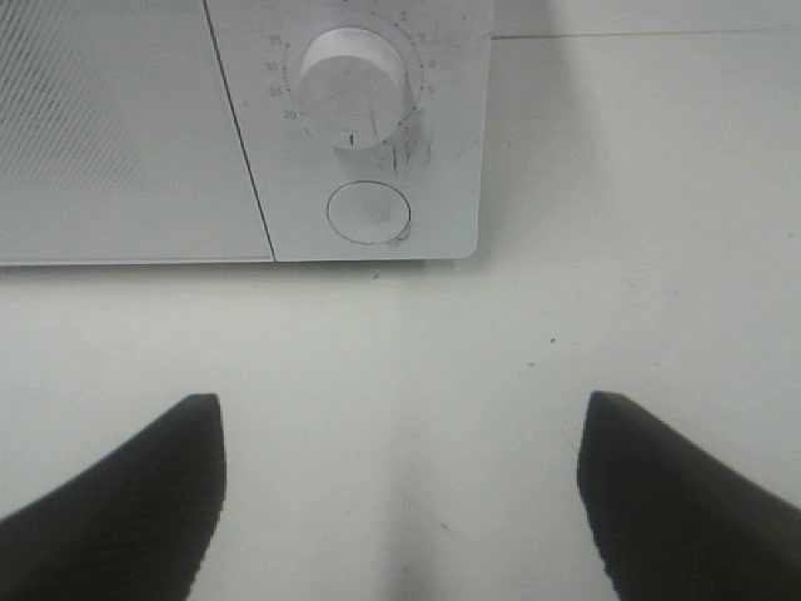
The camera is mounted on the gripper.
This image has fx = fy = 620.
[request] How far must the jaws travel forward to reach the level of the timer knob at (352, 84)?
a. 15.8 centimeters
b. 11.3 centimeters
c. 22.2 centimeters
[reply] b. 11.3 centimeters
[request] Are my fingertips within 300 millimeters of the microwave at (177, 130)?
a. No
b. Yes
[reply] b. Yes
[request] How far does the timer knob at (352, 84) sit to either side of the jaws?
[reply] 1.3 centimeters left
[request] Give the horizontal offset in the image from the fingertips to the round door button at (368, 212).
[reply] 1.0 centimeters left
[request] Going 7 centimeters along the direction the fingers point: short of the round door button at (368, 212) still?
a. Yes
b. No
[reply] a. Yes
